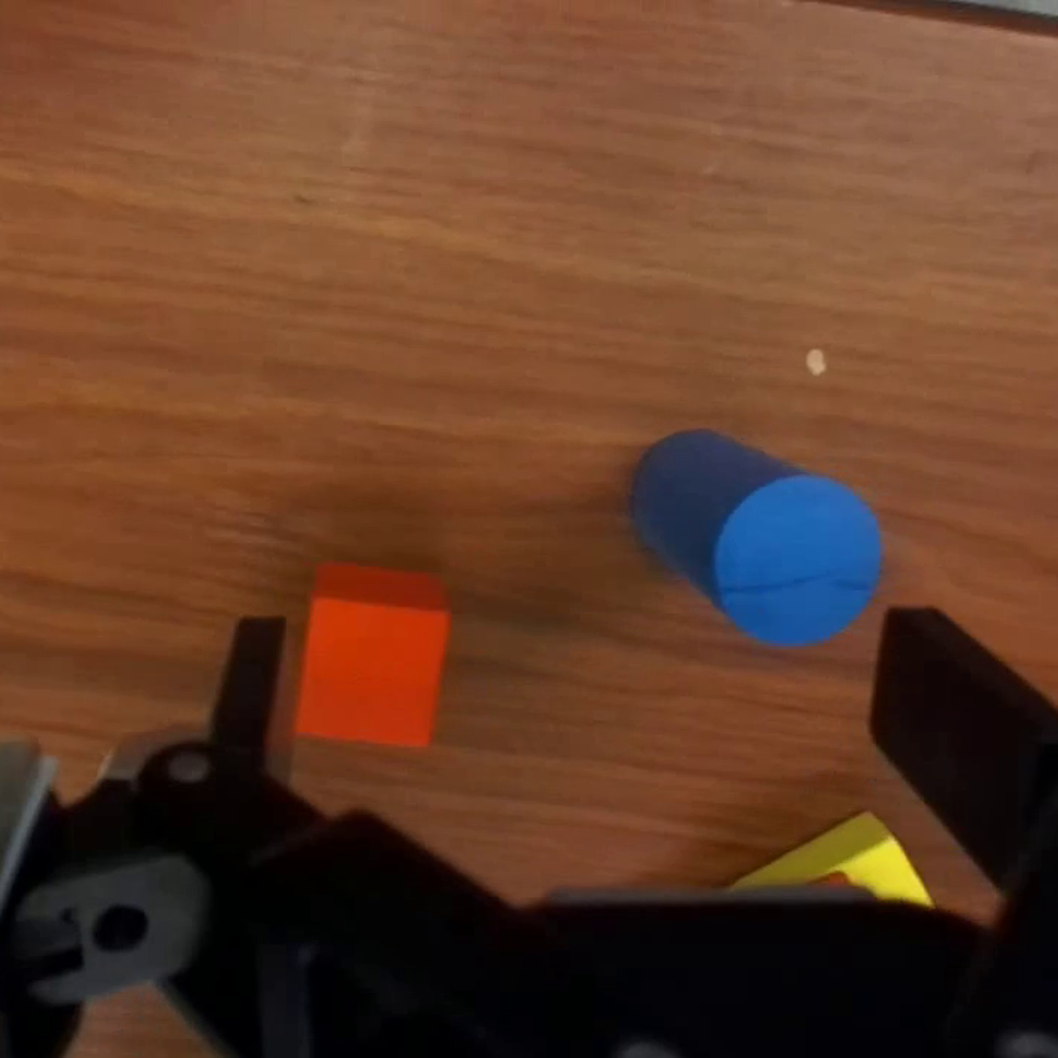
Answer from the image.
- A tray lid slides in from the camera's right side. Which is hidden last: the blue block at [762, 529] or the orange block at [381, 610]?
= the orange block
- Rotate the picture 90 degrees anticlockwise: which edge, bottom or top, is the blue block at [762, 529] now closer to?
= top
